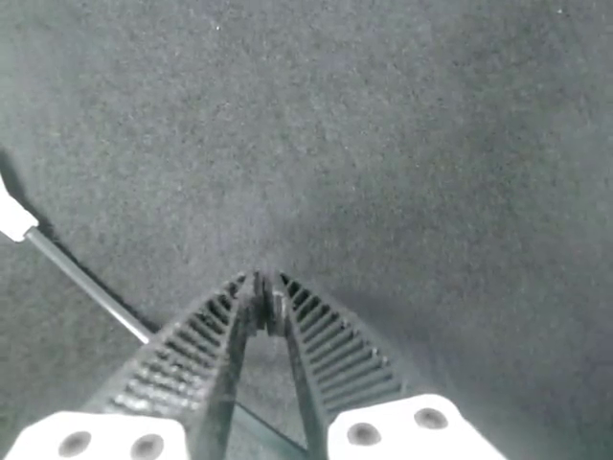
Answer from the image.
For the surface at (x=580, y=376) and the surface at (x=209, y=336), whose distance to the camera is larger? Return JSON.
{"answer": "surface at (x=580, y=376)"}

Let me know the depth of the surface at (x=459, y=176). Answer in mm. Return JSON.
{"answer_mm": 155}

Is the surface at (x=232, y=25) at less than 71 mm from the camera? Return JSON.
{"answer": false}

